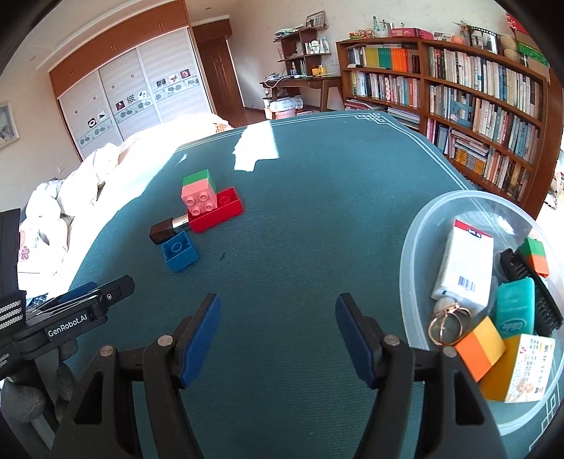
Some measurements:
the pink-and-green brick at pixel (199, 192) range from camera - 21 cm.
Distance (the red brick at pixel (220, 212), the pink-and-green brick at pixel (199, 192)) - 3 cm.
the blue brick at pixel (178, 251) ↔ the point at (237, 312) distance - 9 cm.
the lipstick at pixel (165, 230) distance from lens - 24 cm.
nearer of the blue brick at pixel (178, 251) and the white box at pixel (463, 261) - The white box.
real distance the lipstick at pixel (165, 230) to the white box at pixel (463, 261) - 30 cm.
